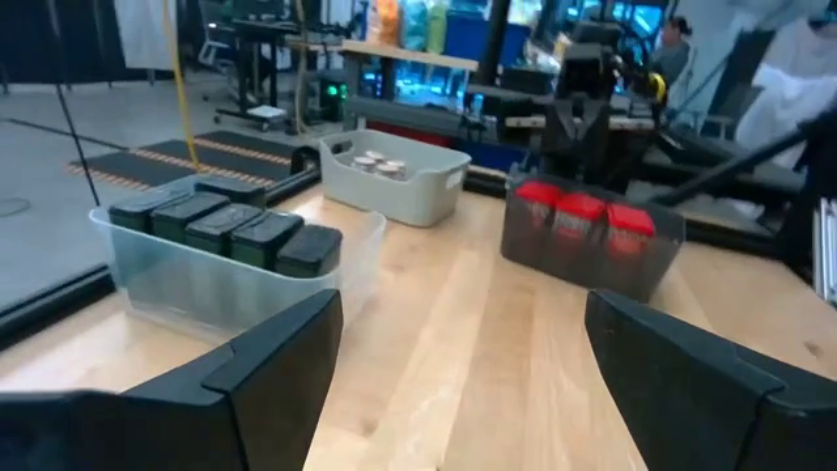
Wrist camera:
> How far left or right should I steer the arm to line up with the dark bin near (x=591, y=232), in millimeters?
174 millimeters right.
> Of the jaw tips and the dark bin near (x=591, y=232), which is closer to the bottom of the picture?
The jaw tips are closer to the bottom edge than the dark bin near (x=591, y=232).
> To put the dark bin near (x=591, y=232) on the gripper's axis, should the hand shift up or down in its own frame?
It's down in the gripper's frame.
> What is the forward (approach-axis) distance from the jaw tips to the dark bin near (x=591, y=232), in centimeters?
Estimated 34.0 centimeters.
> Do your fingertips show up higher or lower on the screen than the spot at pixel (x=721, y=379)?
In the picture, the fingertips appear higher than the spot at pixel (x=721, y=379).
